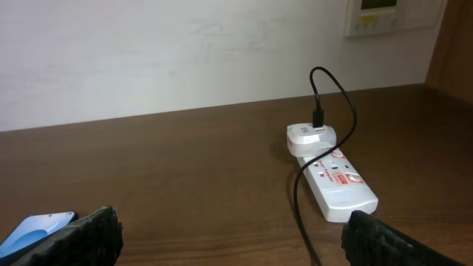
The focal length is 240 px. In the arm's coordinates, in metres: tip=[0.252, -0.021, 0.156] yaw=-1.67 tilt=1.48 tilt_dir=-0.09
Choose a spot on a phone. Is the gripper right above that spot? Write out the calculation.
Phone: at (37, 227)
Going straight down, the gripper lands: below the image
Offset right in the image: about -0.276 m
Offset up in the image: about 0.142 m
Image right, in the arm's axes = (cos(yaw), sin(yaw)) = (cos(-1.67), sin(-1.67)) = (-0.099, -0.995)
Image up, in the arm's axes = (-sin(yaw), cos(yaw)) = (0.995, -0.099)
Move = offset right * image right + offset up * image up = -0.276 * (-0.099, -0.995) + 0.142 * (0.995, -0.099) = (0.169, 0.261) m
New position = tip + move = (0.252, -0.021) + (0.169, 0.261) = (0.421, 0.240) m
Distance to move = sqrt(0.169^2 + 0.261^2) = 0.311 m
Lined up (within 0.02 m)? 0.311 >= 0.02, so no
